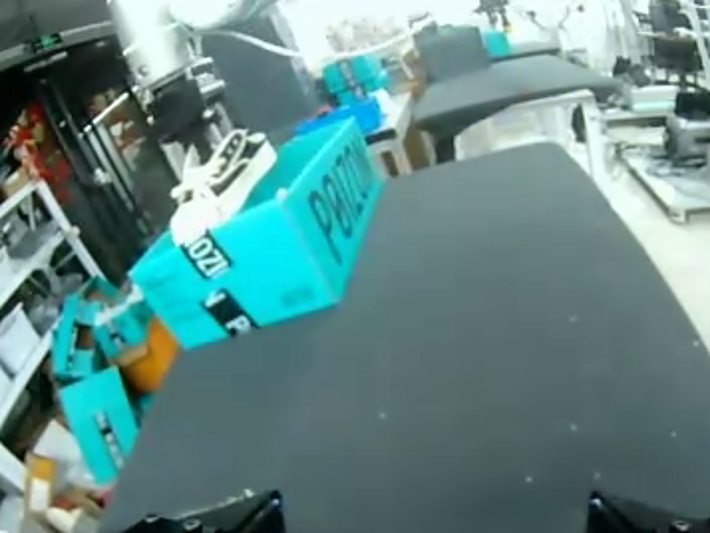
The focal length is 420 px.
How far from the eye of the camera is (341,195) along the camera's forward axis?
626 mm

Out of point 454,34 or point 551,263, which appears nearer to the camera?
point 551,263

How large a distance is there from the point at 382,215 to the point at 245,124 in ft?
4.792

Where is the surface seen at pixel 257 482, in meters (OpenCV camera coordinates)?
(-0.099, 0.193, 0.349)

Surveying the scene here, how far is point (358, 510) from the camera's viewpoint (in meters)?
0.281

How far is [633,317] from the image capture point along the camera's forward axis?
0.318 m

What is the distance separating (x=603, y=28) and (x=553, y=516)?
16.840ft

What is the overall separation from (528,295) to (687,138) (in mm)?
2157

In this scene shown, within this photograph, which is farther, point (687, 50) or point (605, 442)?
point (687, 50)

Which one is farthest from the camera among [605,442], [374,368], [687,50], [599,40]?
[599,40]

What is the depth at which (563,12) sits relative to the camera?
13.934 ft

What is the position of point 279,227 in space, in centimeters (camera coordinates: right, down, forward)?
(-8.8, -4.7, 48.3)

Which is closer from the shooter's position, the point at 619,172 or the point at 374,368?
the point at 374,368

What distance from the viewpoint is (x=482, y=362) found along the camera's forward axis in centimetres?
35.4

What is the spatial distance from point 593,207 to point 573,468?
383mm

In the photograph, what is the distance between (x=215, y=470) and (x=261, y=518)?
1.164 feet

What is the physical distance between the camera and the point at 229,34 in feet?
5.490

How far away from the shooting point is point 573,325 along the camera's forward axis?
13.50 inches

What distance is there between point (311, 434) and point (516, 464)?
0.194 meters

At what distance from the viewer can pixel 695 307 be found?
1093mm

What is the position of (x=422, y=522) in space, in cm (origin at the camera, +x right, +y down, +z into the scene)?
(4.2, 17.7, 25.1)

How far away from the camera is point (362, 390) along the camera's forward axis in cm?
38.9

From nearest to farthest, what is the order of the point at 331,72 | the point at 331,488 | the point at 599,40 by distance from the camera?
the point at 331,488 < the point at 331,72 < the point at 599,40
